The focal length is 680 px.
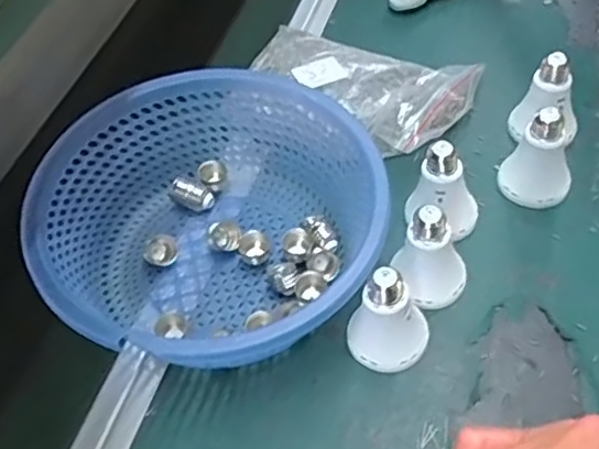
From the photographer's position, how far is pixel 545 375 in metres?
0.52

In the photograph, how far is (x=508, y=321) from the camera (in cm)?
54.5

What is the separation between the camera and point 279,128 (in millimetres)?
632

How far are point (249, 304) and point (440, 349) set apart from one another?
0.17m

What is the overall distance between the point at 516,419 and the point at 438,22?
508 mm

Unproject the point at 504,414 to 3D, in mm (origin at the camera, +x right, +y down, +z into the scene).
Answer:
(155, 144, 507)

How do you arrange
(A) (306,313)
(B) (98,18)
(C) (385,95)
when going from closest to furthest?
1. (A) (306,313)
2. (C) (385,95)
3. (B) (98,18)

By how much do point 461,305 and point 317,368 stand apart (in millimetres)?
131

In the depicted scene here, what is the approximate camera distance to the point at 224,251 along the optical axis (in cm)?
61.6

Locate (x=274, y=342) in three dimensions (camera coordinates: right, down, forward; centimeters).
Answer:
(-1.8, 8.5, 49.2)

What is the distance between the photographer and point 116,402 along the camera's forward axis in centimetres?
54.7

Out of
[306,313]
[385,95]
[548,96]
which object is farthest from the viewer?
[385,95]

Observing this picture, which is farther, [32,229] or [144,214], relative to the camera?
[144,214]

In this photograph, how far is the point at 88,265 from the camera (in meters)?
0.57

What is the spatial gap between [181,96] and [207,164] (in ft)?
0.23

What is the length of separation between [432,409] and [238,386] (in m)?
0.15

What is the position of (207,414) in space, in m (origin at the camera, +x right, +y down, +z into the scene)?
(-0.072, 0.148, 0.535)

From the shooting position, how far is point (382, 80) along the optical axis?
2.351ft

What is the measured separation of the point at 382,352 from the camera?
53.3cm

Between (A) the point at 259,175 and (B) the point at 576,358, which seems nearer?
(B) the point at 576,358

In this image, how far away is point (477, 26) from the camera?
82.2 centimetres

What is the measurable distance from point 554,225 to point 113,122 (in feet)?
1.32
